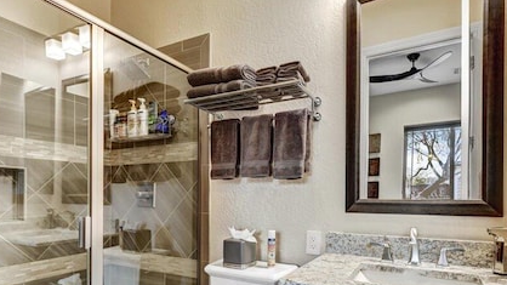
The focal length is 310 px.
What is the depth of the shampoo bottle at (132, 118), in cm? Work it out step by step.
Opposite edges: (132, 99), (132, 137)
Physical span ≈ 21.8 cm
Apparent span = 137 - 99 = 38 px
Distance = focal length · physical span / apparent span = 310 · 21.8 / 38 = 177.8 cm
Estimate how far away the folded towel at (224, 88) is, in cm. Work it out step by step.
Opposite edges: (186, 95), (252, 83)
Physical span ≈ 32.8 cm
Apparent span = √((252 - 186)² + (95 - 83)²) = 67 px
Distance = focal length · physical span / apparent span = 310 · 32.8 / 67 = 151.8 cm
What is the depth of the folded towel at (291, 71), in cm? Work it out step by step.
Opposite edges: (277, 73), (310, 78)
Physical span ≈ 15.8 cm
Apparent span = √((310 - 277)² + (78 - 73)²) = 33 px
Distance = focal length · physical span / apparent span = 310 · 15.8 / 33 = 148.4 cm
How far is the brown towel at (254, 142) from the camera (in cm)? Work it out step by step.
Opposite edges: (257, 115), (255, 178)
Physical span ≈ 33.5 cm
Apparent span = √((257 - 255)² + (178 - 115)²) = 63 px
Distance = focal length · physical span / apparent span = 310 · 33.5 / 63 = 164.8 cm
